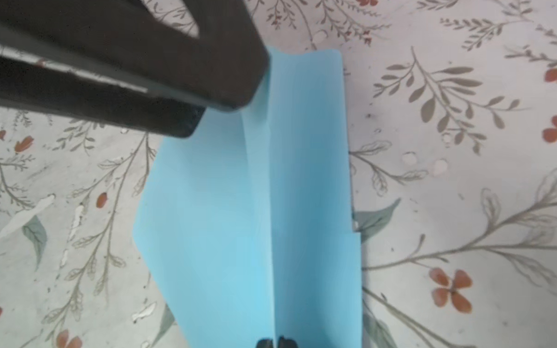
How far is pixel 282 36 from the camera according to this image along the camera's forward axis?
0.192m

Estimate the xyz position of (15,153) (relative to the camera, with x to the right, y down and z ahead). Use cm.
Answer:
(-15.5, -1.1, 18.2)

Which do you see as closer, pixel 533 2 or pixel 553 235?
pixel 553 235

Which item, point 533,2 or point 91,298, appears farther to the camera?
point 533,2

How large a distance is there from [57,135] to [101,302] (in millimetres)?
110

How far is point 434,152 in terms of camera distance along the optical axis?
0.129 m

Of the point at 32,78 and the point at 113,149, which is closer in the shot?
the point at 32,78

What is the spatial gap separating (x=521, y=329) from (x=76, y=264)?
166mm

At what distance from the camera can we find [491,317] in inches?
3.70

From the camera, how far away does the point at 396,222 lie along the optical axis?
0.116 m

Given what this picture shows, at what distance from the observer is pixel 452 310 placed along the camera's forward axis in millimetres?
97

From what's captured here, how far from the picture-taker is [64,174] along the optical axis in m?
0.164

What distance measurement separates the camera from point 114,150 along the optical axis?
16.7 cm

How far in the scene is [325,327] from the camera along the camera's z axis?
9.8cm

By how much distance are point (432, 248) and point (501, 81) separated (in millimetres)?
86

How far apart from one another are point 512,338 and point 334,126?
94mm

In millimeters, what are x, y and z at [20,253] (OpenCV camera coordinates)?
(-119, 35, 142)

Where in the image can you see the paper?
[298,209]
